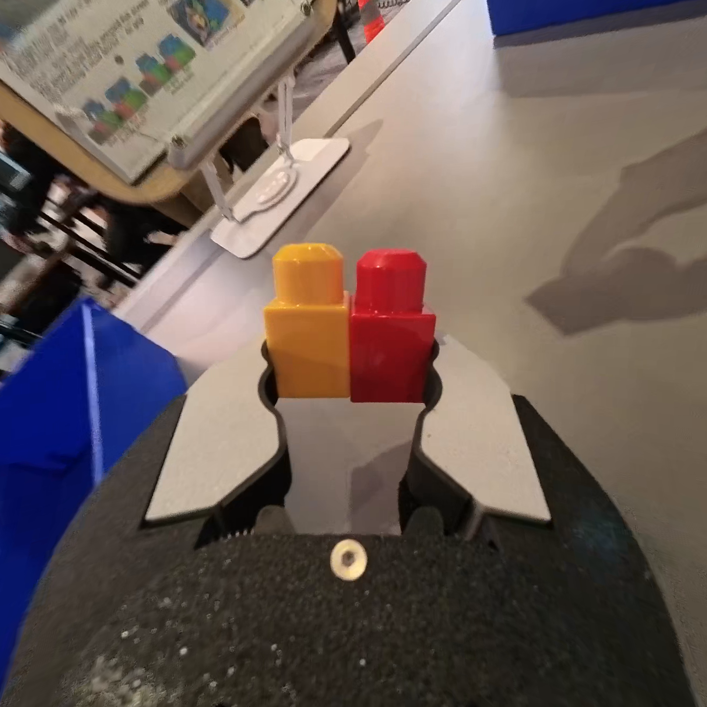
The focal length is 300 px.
Input: Who's closer to the camera, the spot at pixel x=109, y=410 or the spot at pixel x=120, y=298? Tell me briefly.
Output: It looks like the spot at pixel x=109, y=410 is nearer.
Input: Quick check: how far is the spot at pixel x=622, y=4 from the spot at pixel x=120, y=298? Tell me briefly.
Output: About 273.0cm apart.
Input: Tell me the distance from the viewpoint to the spot at pixel x=637, y=368. Tell me briefly.
Output: Depth: 14.5cm.
Input: In three-dimensional space, how far apart are the spot at pixel x=470, y=481 and the spot at pixel x=164, y=250? Tell me briefly.
Output: The distance is about 219.9cm.
